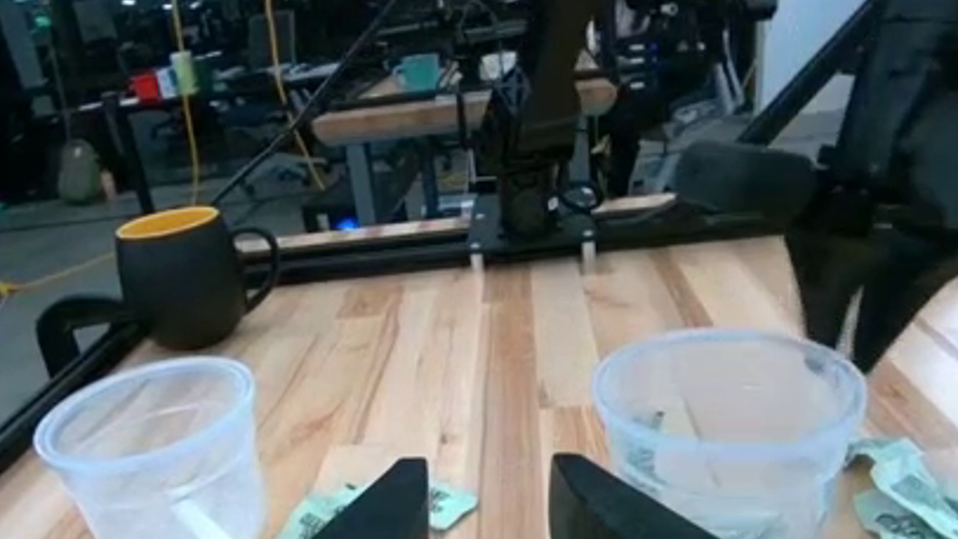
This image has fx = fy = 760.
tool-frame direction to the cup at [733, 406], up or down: down
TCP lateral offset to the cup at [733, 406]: 119 millimeters to the right
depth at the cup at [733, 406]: 322 millimeters
